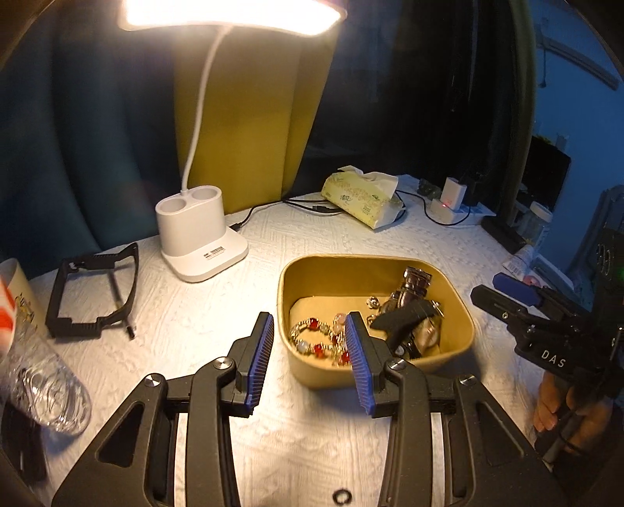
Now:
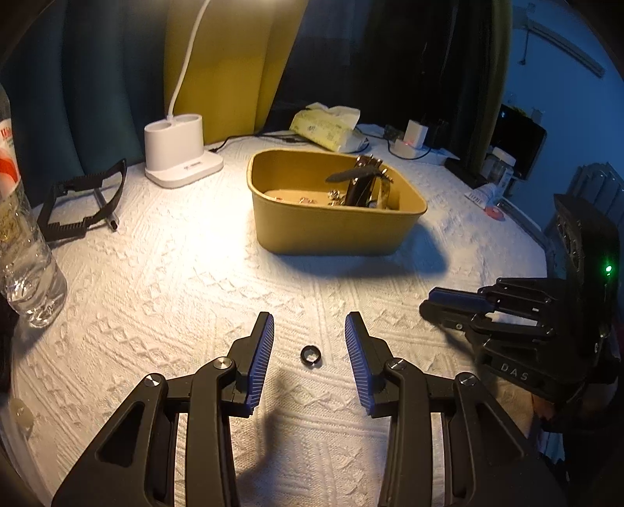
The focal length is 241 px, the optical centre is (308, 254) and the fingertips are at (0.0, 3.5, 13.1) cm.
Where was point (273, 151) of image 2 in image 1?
[307, 259]
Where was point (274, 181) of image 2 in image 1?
[307, 287]
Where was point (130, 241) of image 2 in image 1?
[150, 357]
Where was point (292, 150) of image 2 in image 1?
[328, 255]
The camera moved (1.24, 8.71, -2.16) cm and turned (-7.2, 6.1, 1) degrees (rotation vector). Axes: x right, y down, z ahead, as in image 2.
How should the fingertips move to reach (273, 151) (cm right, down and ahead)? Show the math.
Same point in image 1: (307, 259)
Lens distortion: too large to triangulate
Depth ≈ 23.9 cm
Right of the camera ≈ -3.7 cm
Down from the camera ≈ -11.0 cm
From the fingertips = (right, down, depth) − fingertips = (-3.7, -11.0, 23.9) − (0.0, 3.5, 13.1) = (-3.7, -14.5, 10.8) cm
Between the fingers? no
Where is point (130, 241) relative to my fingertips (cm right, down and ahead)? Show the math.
Same point in image 1: (150, 357)
Lens distortion: too large to triangulate
Depth ≈ 18.3 cm
Right of the camera ≈ -17.0 cm
Down from the camera ≈ -1.3 cm
From the fingertips = (right, down, depth) − fingertips = (-17.0, -1.3, 18.3) − (0.0, 3.5, 13.1) = (-17.0, -4.8, 5.2) cm
Between the fingers? no
